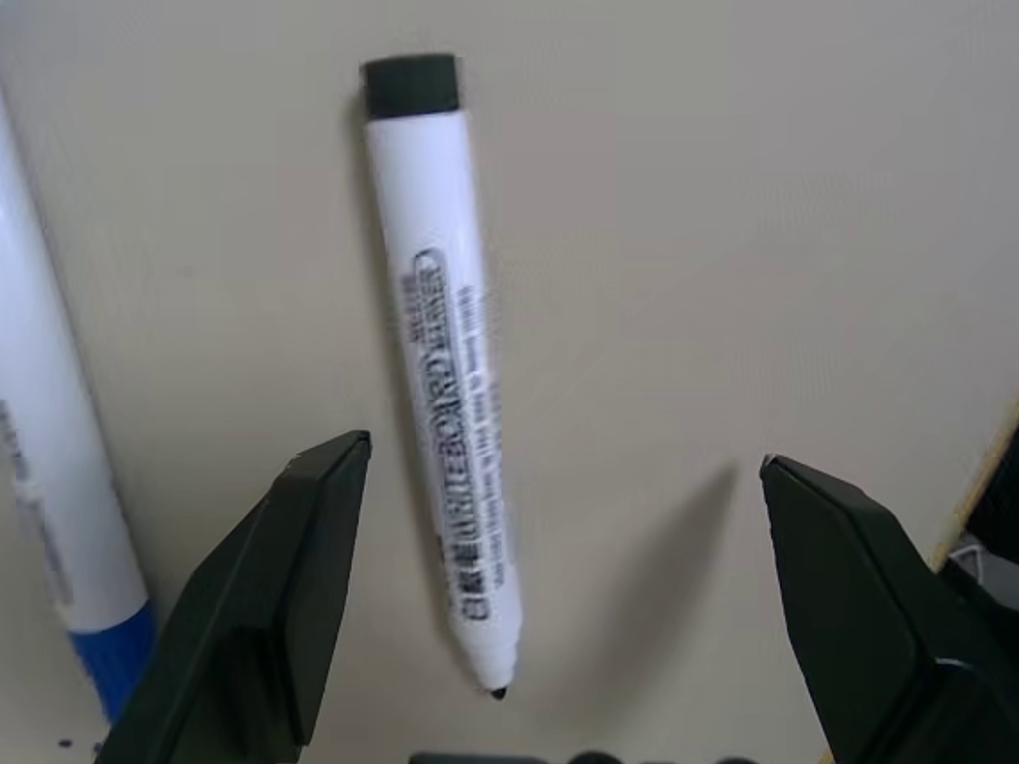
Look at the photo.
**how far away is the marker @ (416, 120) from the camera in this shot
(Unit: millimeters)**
114 millimeters

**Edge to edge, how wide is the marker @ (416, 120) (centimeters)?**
1.6 centimeters

